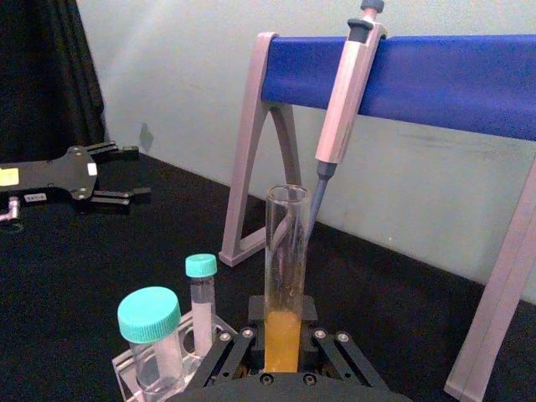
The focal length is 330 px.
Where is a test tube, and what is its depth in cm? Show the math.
Pixel: (202, 265)
Edges: (201, 254), (201, 357)
Span in the image = 357 − 254 = 103 px
Real span ≈ 7.5 cm
Distance = focal length × real span / span in the image = 330 × 7.5 / 103 = 24.0 cm
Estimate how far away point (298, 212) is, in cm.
11.5
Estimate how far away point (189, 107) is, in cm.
66.0
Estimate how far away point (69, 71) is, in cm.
82.9
